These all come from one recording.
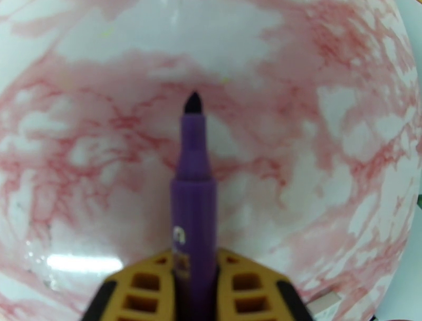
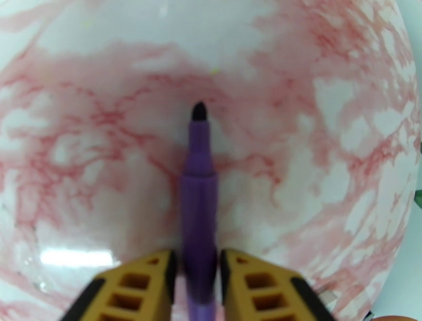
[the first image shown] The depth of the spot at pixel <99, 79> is 8.4cm.
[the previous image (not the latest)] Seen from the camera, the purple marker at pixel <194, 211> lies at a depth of 6.1cm.
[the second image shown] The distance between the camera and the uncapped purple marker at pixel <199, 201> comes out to 7.7cm.
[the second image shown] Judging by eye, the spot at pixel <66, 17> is 6.8cm from the camera.
